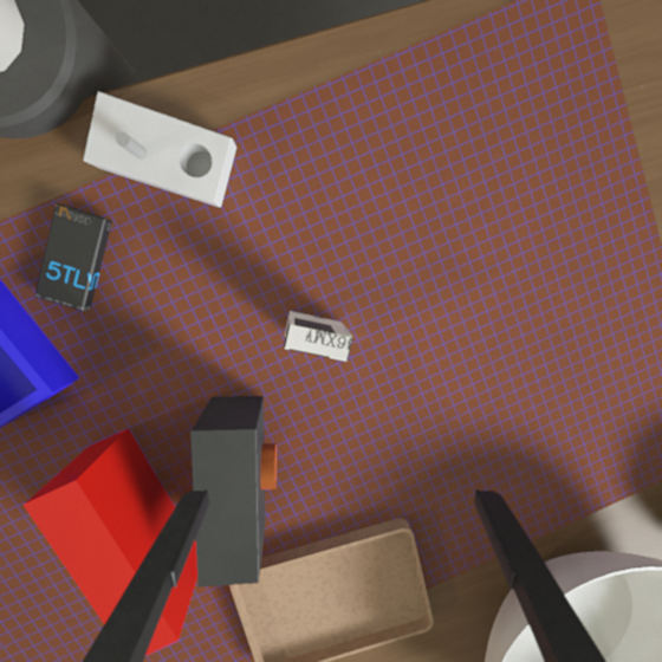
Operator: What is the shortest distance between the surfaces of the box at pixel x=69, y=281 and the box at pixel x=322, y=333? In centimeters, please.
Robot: roughly 10.9cm
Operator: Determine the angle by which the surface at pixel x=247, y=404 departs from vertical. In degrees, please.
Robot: roughly 0 degrees
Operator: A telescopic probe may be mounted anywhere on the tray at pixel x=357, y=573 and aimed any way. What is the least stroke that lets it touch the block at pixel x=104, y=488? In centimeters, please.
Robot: roughly 2.2cm
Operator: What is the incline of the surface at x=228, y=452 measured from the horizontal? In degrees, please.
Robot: roughly 0 degrees
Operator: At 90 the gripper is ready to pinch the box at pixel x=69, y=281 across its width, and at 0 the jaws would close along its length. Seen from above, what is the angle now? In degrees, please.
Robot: roughly 71 degrees
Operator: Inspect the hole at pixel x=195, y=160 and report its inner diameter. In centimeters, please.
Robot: roughly 1.7cm
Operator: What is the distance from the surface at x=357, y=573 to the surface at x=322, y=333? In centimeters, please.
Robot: roughly 18.5cm
